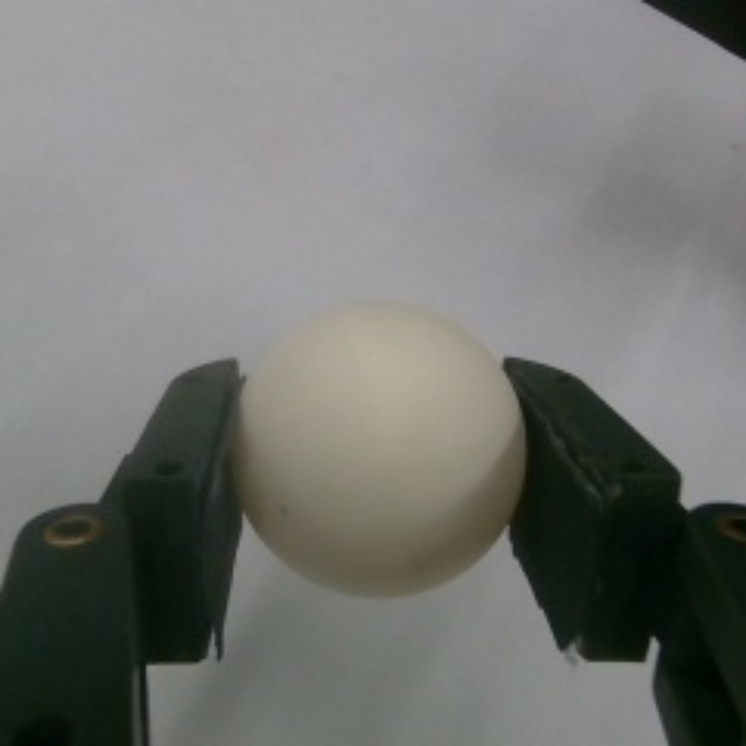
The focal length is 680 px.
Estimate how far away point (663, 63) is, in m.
0.33
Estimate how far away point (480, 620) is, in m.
0.16
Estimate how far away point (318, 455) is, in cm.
7.3
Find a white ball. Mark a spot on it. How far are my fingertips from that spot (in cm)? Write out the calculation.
Where the fingertips would meet: pixel (362, 418), depth ≈ 11.4 cm
White ball: pixel (380, 424), depth ≈ 7.2 cm
Forward = object depth - fingertip depth = 7.2 - 11.4 = -4.2 cm
Right of the fingertips ≈ -0.1 cm
Down from the fingertips ≈ -0.2 cm
Straight-line distance = sqrt(forward^2 + right^2 + down^2) = sqrt((-4.2)^2 + (-0.1)^2 + (-0.2)^2) = 4.2 cm
